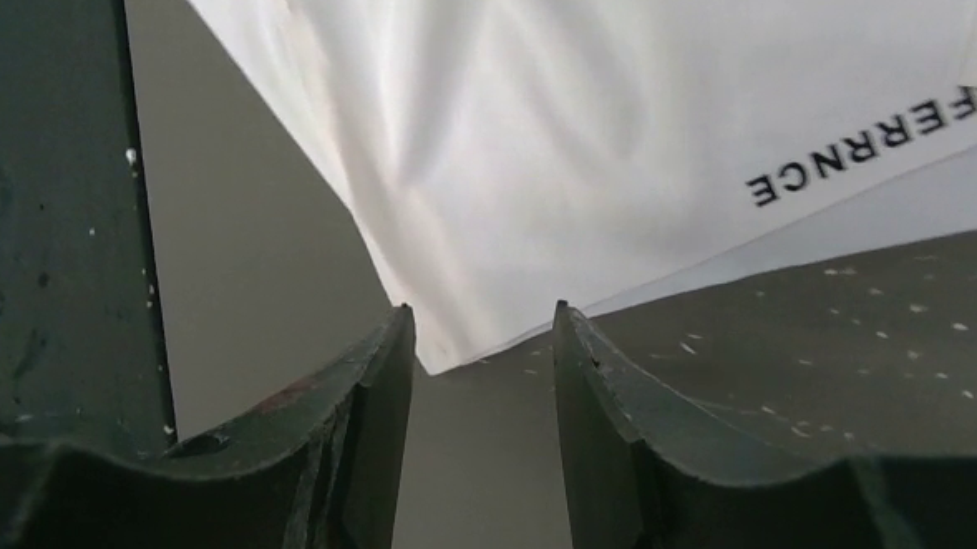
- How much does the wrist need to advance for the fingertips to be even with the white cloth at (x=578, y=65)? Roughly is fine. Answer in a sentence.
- Only counting the approach direction, the white cloth at (x=578, y=65) is forward of the fingertip plane by 66 millimetres.
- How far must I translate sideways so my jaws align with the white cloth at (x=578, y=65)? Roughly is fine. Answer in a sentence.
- Seen from the wrist camera, the white cloth at (x=578, y=65) is offset from the fingertips by 25 millimetres to the right.
